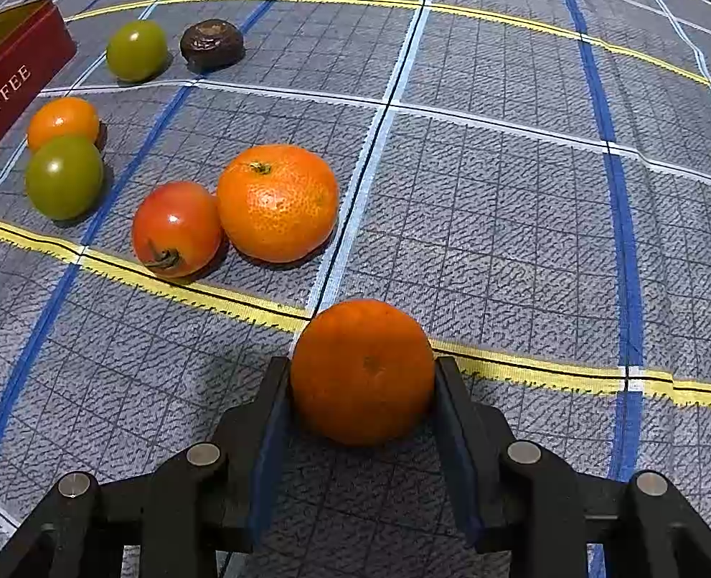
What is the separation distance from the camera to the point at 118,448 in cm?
12.0

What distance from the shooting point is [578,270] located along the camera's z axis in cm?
14.3

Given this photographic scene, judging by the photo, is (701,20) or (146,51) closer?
(146,51)

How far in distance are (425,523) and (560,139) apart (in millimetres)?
164

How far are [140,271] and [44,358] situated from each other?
0.052m

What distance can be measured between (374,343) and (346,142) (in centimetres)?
10.3

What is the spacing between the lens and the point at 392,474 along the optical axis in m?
0.116

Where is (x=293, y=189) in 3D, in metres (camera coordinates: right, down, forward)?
(-0.019, -0.029, 0.129)

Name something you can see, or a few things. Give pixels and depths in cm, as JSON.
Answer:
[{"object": "tabletop", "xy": [506, 128], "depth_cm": 17.8}]

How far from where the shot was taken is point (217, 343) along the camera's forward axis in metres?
0.137

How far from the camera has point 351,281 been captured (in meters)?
0.146

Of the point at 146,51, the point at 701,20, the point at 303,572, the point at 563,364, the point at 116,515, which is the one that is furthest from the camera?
the point at 701,20

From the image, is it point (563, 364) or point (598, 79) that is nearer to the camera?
point (563, 364)

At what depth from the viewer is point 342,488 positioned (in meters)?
0.115

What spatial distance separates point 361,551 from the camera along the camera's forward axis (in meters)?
0.106

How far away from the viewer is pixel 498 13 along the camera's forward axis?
0.762ft

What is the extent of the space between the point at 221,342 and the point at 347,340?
0.052 m

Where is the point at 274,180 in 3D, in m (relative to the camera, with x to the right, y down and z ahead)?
(-0.025, -0.032, 0.129)
